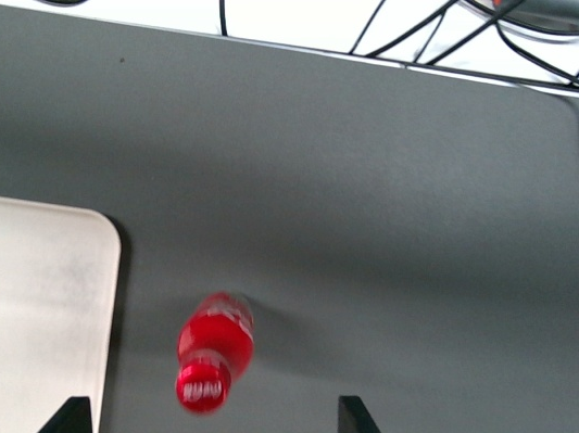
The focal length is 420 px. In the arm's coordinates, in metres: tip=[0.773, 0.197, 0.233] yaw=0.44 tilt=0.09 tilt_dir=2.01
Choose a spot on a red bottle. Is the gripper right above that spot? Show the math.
Red bottle: at (215, 339)
Spot straight below the gripper: (219, 355)
Error right in the picture ≈ -0.003 m
Error up in the picture ≈ 0.003 m
Picture right, in the arm's axes = (cos(yaw), sin(yaw)) = (cos(0.44), sin(0.44)) = (0.905, 0.426)
Picture up, in the arm's axes = (-sin(yaw), cos(yaw)) = (-0.426, 0.905)
Move = error right × picture right + error up × picture up = -0.003 × (0.905, 0.426) + 0.003 × (-0.426, 0.905) = (-0.004, 0.001) m
Goal = tip + move = (0.773, 0.197) + (-0.004, 0.001) = (0.769, 0.198) m
Distance to move = √((-0.004)² + 0.001²) = 0.004 m
Lined up (within 0.02 m)? 0.004 < 0.02, so yes
